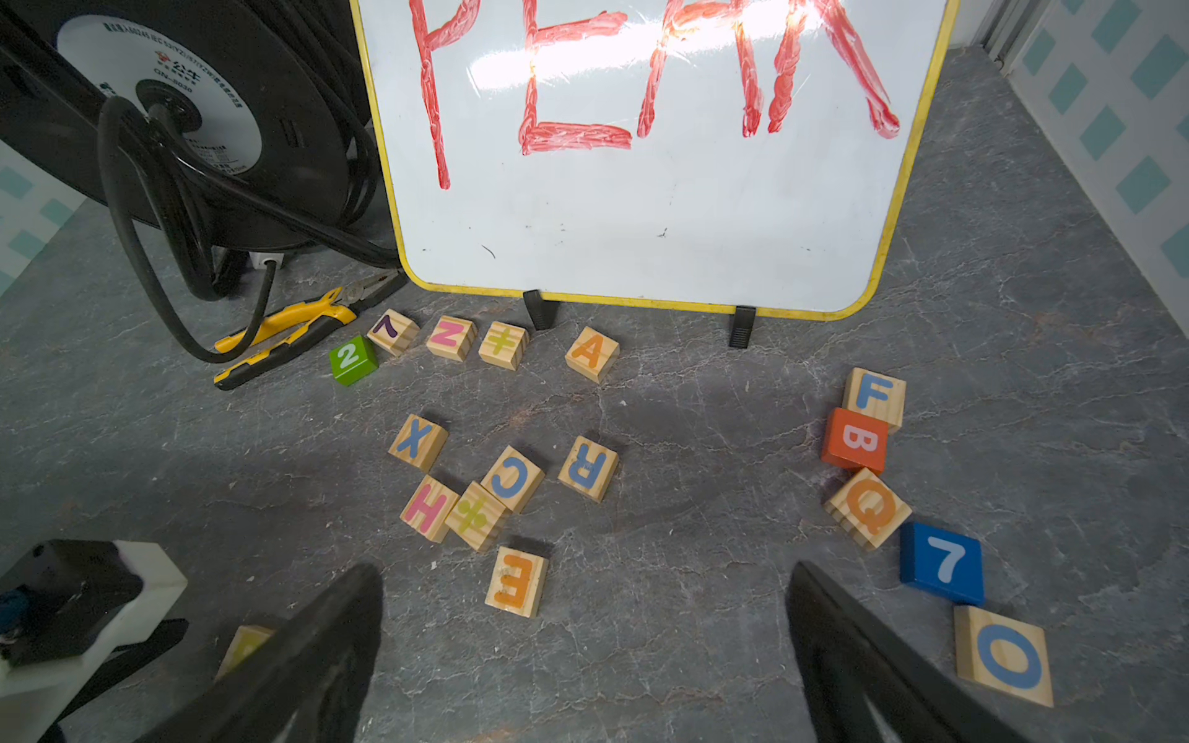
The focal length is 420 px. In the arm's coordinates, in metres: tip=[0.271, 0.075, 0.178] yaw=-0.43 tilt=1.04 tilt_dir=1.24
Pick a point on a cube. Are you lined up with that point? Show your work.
Cube: pixel (591, 354)
Spot straight below the gripper: (635, 626)
Error right in the picture ≈ -0.024 m
Error up in the picture ≈ 0.162 m
Picture right, in the arm's axes = (cos(yaw), sin(yaw)) = (cos(-0.43), sin(-0.43)) = (0.909, -0.417)
Picture up, in the arm's axes = (-sin(yaw), cos(yaw)) = (0.417, 0.909)
Move = error right × picture right + error up × picture up = -0.024 × (0.909, -0.417) + 0.162 × (0.417, 0.909) = (0.046, 0.157) m
Goal = tip + move = (0.271, 0.075) + (0.046, 0.157) = (0.317, 0.232) m
Distance to move = √(0.046² + 0.157²) = 0.164 m
Lined up (within 0.02 m)? 0.164 ≥ 0.02, so no
